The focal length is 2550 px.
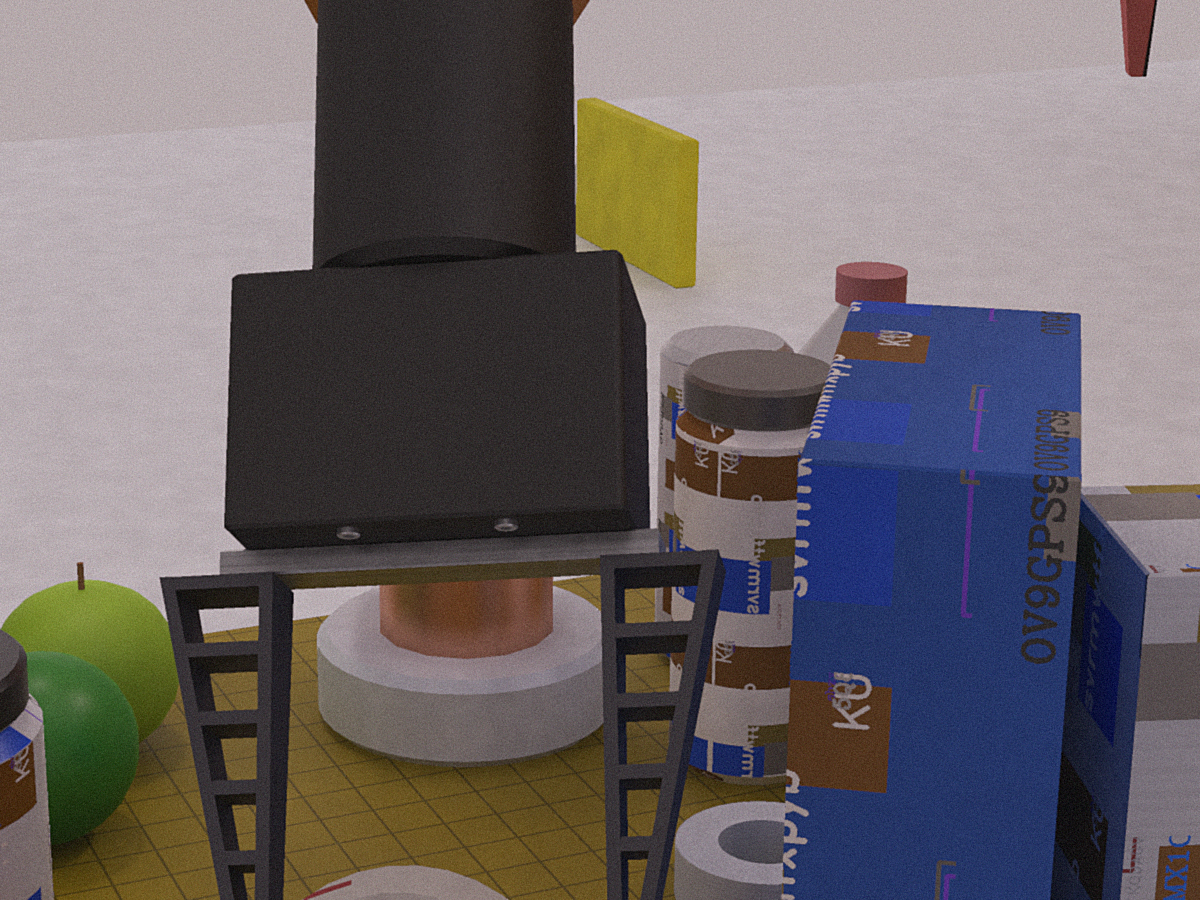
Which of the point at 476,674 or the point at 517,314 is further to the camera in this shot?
the point at 476,674

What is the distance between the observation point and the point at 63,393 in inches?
143.01

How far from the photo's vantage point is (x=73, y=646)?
3.007 feet

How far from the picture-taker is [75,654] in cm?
91.6

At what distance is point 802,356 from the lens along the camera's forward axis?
928 millimetres

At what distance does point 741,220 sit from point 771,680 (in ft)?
12.60

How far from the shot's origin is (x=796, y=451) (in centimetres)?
89.2

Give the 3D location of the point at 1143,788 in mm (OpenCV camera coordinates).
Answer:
(146, 91, 684)

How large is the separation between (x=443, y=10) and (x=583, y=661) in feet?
1.42

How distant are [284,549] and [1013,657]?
0.18 m

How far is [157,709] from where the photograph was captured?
936mm

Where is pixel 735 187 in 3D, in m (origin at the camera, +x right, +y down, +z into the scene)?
(0.265, -0.513, 4.989)

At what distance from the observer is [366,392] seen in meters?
0.55

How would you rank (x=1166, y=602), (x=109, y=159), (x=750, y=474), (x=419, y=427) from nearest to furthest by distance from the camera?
(x=419, y=427), (x=1166, y=602), (x=750, y=474), (x=109, y=159)

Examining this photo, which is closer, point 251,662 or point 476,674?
point 251,662

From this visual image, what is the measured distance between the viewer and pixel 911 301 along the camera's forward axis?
4180 millimetres

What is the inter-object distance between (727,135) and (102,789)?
470.9cm
